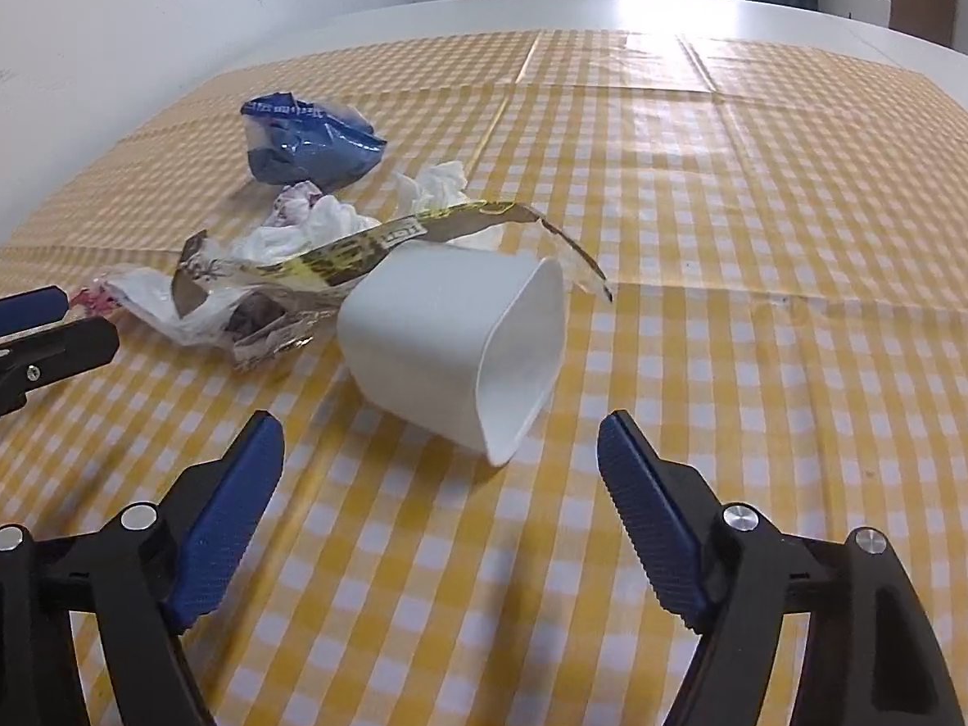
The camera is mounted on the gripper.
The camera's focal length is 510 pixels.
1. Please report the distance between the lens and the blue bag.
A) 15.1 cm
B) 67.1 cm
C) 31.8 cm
C
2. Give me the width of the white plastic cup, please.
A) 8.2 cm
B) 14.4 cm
A
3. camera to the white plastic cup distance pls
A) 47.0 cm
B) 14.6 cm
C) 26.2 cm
B
